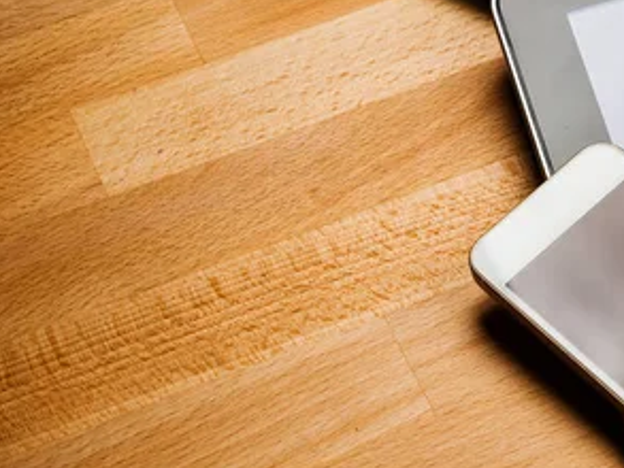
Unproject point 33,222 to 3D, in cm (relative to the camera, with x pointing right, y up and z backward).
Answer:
(-13, 1, -55)

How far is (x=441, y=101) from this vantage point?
55 cm

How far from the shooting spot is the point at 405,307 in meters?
0.51

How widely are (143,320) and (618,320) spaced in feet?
0.70

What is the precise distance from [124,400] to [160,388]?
17 millimetres

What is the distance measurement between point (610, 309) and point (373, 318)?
109mm

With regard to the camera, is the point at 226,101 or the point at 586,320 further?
the point at 226,101

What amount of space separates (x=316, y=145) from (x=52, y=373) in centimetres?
16

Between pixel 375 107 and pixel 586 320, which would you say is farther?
pixel 375 107

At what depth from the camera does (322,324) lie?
0.51 metres

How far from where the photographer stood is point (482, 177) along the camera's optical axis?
53 centimetres

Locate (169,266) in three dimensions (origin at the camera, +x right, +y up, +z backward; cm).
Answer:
(-7, -2, -53)

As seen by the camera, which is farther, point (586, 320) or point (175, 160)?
point (175, 160)

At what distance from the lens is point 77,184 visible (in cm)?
56

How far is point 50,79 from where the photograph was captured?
58cm

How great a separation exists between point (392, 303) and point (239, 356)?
0.24 feet

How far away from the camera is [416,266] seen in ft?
1.69

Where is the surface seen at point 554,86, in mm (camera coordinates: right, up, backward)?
(107, 65, -489)

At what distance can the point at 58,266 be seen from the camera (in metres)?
0.54

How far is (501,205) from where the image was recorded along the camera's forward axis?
1.71 ft

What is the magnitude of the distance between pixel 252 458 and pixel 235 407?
24 millimetres
